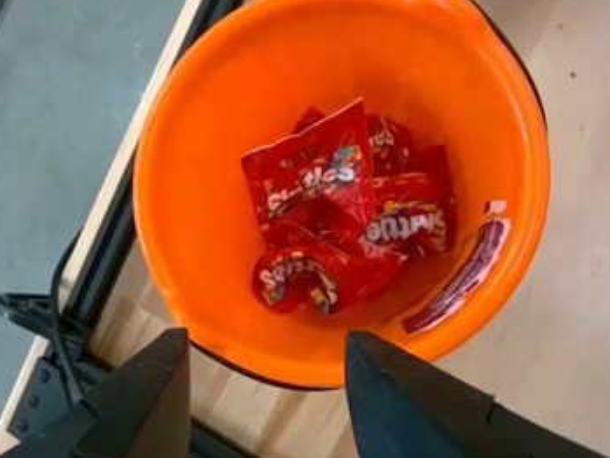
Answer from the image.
Does the point at x=16, y=186 appear deeper in the image than the orange bucket at pixel x=180, y=198?
Answer:
Yes
Checking: how far is the point at x=609, y=97 from my camera right now? A rough figure will do.
Answer:
About 347 mm
Which is farther away in this picture, the point at x=317, y=378 or the point at x=315, y=319?
Answer:
The point at x=315, y=319
Check whether the distance from the camera to the point at x=214, y=294 exceeds 400 mm.
Answer:
No
does the point at x=507, y=366 exceed 500 mm in distance from the camera
Answer:
No
What is the depth value of the point at x=233, y=147? A rough figure will do.
Answer:
About 299 mm
What is the true 3D distance from the orange bucket at pixel x=180, y=198 to the point at x=507, y=366? A rough figure will do.
Answer:
About 211 mm
